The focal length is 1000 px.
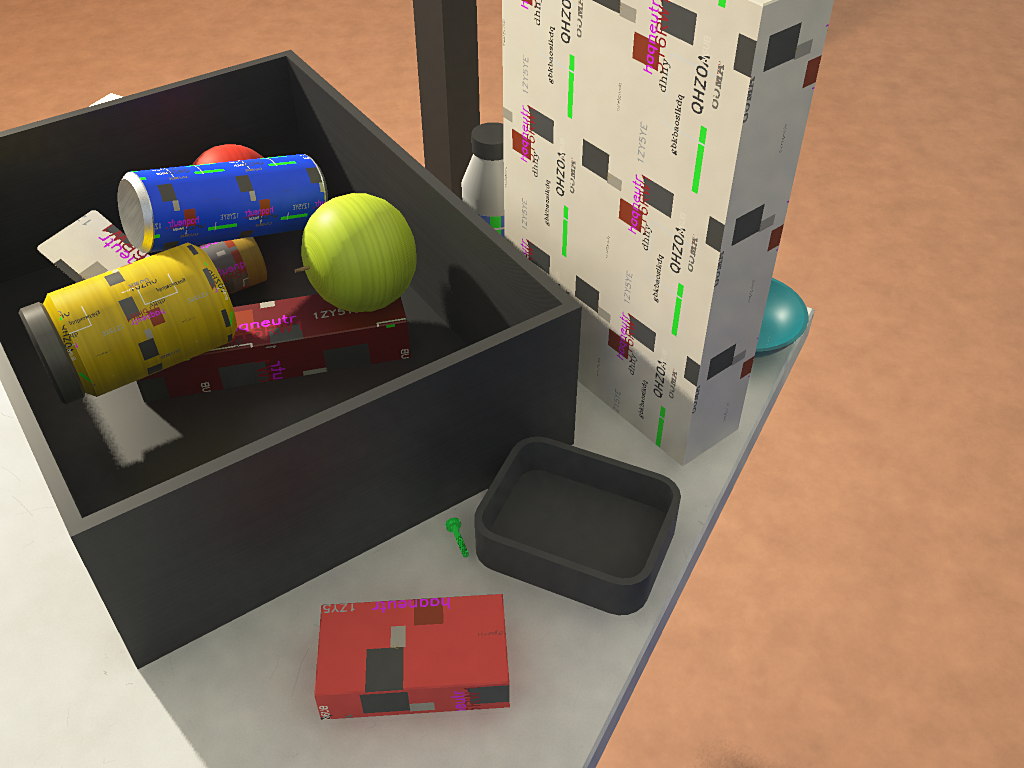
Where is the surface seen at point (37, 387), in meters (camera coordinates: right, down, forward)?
(-0.336, 0.002, 0.712)

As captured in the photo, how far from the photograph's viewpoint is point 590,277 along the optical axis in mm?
646

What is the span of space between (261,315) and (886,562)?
1297mm

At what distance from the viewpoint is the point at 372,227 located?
2.165 ft

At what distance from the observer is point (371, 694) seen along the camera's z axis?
0.518 meters

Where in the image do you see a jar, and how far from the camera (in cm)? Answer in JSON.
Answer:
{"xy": [130, 322], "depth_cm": 61.9}

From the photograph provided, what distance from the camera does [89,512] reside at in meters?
0.631

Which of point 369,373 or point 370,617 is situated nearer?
point 370,617

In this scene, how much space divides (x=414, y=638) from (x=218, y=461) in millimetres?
140

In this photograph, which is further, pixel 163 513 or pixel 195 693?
pixel 195 693

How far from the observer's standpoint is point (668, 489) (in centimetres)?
61.2

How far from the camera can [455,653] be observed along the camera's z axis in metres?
0.531

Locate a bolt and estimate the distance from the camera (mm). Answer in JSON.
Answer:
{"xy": [454, 528], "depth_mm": 616}

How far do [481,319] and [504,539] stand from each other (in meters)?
0.182

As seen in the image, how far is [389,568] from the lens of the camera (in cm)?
60.3

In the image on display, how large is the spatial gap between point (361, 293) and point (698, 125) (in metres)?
0.263

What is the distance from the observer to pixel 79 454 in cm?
66.6

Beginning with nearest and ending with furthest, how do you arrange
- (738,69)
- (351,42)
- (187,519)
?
(738,69) < (187,519) < (351,42)

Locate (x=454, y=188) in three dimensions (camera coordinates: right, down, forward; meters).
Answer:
(-0.131, -0.445, 2.289)
